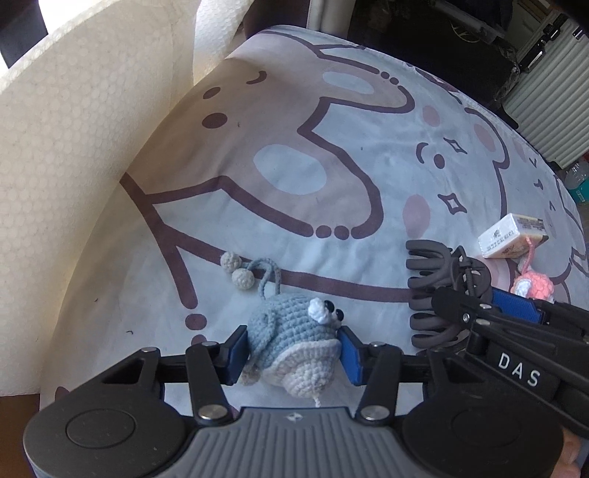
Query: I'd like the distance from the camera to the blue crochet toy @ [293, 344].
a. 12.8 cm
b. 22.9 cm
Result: a. 12.8 cm
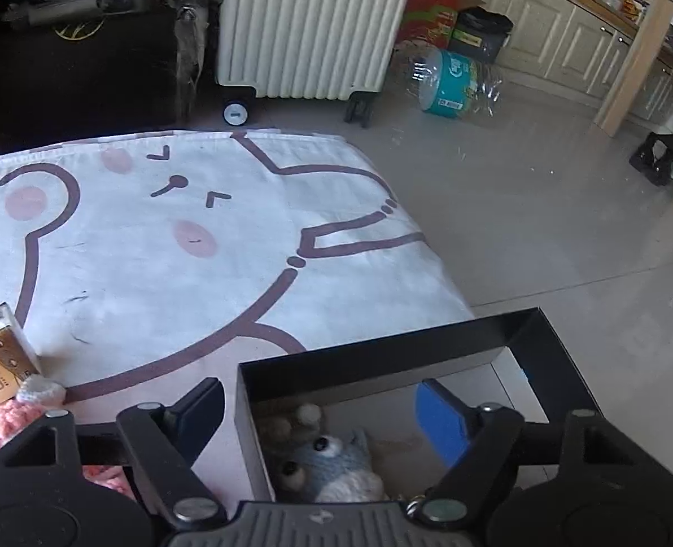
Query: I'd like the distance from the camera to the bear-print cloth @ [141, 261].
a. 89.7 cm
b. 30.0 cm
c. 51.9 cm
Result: b. 30.0 cm
